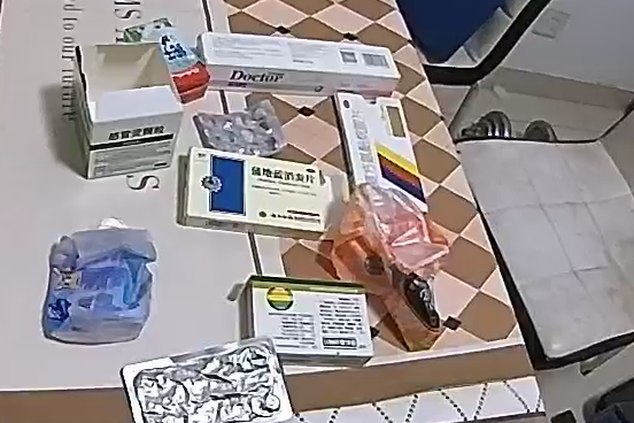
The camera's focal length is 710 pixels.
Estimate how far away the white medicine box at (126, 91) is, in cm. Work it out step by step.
Actual size ≈ 10.9 cm
Opposite edges: (122, 44), (134, 172)
Size in the image = √((134 − 122)² + (172 − 44)²) = 129 px
Distance = focal length × actual size / size in the image = 710 × 10.9 / 129 = 60.0 cm
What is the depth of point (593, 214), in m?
1.232
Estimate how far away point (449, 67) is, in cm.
137.2
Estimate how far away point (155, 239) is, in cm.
57.3
